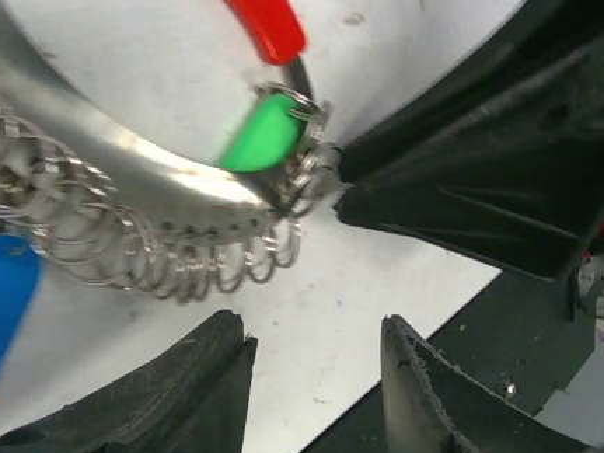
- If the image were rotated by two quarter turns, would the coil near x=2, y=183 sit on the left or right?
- Right.
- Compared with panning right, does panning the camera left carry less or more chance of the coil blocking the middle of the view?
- More.
